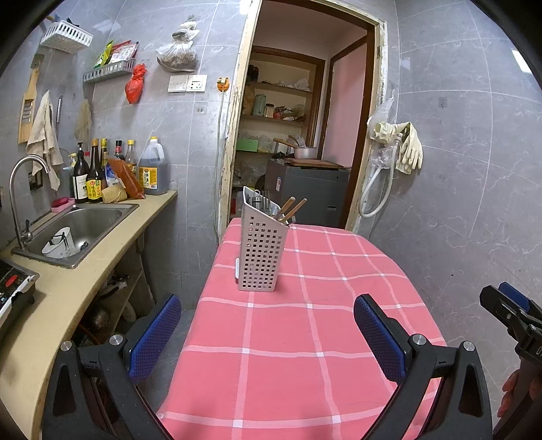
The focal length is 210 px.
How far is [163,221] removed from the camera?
0.94 m

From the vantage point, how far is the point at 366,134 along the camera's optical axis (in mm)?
941

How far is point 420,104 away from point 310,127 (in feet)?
4.74

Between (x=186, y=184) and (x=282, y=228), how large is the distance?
0.72 meters

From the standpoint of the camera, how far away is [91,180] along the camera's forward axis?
593mm

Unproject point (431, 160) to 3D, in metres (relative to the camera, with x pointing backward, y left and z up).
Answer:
(-0.664, -0.718, 0.330)

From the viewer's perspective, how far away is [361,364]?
24.0cm

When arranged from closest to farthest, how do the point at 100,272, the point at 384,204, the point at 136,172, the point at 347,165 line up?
1. the point at 100,272
2. the point at 136,172
3. the point at 384,204
4. the point at 347,165

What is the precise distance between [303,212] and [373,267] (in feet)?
3.25

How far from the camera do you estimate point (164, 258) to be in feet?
3.38

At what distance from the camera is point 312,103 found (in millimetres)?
1861

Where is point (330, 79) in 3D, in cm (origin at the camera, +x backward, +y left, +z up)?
(-161.6, -64.1, 160.5)

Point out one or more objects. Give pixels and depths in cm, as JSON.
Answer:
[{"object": "pink checked tablecloth", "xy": [298, 338], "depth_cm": 28.2}]

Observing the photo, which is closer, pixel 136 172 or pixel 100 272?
pixel 100 272

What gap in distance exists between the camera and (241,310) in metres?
0.33

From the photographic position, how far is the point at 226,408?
0.17 meters

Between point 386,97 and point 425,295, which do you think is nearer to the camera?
point 425,295

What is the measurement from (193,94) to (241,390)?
99.6 centimetres
